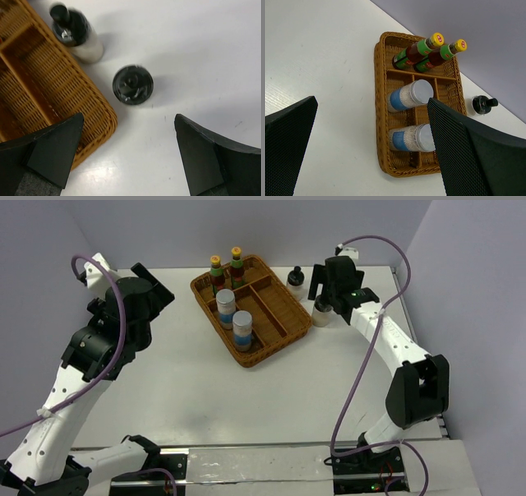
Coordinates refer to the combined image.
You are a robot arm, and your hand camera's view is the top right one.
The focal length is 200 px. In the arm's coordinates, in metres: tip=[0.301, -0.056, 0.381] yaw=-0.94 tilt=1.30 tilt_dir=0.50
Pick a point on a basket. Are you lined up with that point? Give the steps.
Basket: pixel (382, 120)
Spot straight below the gripper: (310, 137)
Gap right in the picture ≈ 0.164 m
Gap up in the picture ≈ 0.045 m
Picture right, in the arm's axes = (cos(yaw), sin(yaw)) = (cos(-0.94), sin(-0.94)) = (0.590, -0.808)
Picture up, in the arm's axes = (-sin(yaw), cos(yaw)) = (0.808, 0.590)
Move = gap right * picture right + gap up * picture up = 0.164 * (0.590, -0.808) + 0.045 * (0.808, 0.590) = (0.133, -0.106) m
Target = tip + move = (0.301, -0.056) + (0.133, -0.106) = (0.434, -0.162) m
Length of the move = sqrt(0.133^2 + (-0.106)^2) = 0.170 m
Lined up (within 0.02 m)? 0.170 >= 0.02, so no
